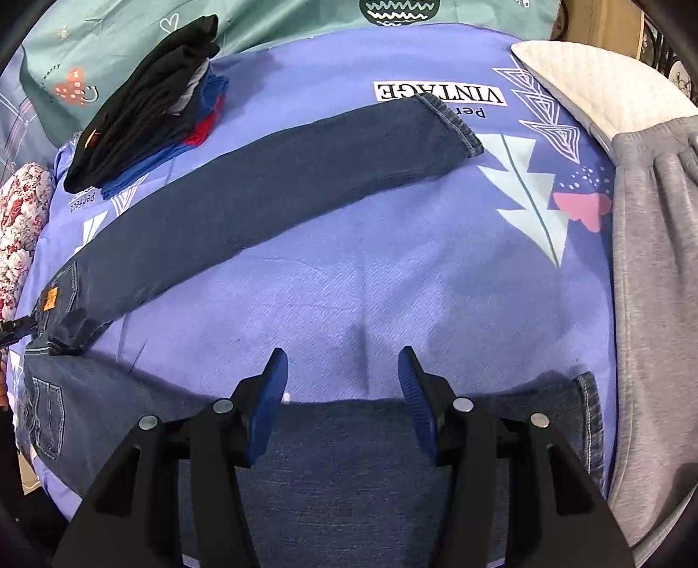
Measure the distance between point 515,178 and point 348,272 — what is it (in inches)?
7.54

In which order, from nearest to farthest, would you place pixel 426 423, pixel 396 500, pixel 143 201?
pixel 426 423 < pixel 396 500 < pixel 143 201

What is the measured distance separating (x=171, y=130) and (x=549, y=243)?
1.394ft

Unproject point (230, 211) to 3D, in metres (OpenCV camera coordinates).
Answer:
(-0.109, -0.067, 0.227)

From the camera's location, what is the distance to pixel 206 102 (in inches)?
10.32

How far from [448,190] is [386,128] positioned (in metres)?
0.086

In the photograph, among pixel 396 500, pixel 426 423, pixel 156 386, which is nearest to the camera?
pixel 426 423

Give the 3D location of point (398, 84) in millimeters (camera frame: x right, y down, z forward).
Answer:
(63, -248, 267)

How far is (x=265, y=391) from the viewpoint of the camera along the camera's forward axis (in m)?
0.085

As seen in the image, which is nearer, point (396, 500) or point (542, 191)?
point (396, 500)

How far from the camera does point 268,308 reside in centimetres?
19.4

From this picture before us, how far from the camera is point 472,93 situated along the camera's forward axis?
255 mm

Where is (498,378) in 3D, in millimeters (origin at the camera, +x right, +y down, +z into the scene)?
(100, 63, 154)

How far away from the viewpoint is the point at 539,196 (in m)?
0.206

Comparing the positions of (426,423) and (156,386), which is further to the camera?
(156,386)

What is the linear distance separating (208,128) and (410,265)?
31.3 cm

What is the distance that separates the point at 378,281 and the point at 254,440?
0.465 ft

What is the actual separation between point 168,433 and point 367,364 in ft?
0.419

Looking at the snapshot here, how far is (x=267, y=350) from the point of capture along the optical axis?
0.181m

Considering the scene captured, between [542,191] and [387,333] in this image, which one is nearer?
[387,333]

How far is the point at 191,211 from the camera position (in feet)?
0.776

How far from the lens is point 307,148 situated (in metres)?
0.235

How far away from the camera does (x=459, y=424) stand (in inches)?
2.70
